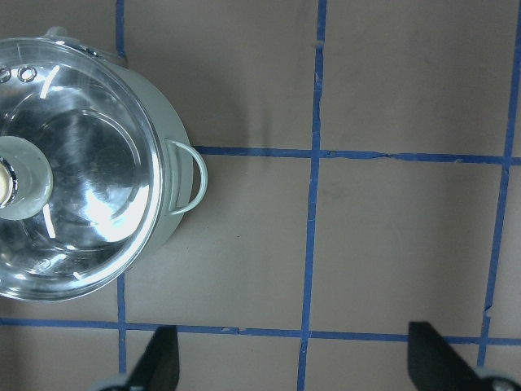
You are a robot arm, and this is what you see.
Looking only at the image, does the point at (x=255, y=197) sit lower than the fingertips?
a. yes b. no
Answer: b. no
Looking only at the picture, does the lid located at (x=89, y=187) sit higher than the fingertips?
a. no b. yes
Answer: b. yes
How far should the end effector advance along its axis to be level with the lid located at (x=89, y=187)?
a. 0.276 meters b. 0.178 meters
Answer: a. 0.276 meters
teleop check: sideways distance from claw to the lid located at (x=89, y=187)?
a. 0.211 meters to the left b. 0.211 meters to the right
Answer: a. 0.211 meters to the left
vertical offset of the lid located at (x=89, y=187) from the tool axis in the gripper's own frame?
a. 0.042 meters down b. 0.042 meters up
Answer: b. 0.042 meters up
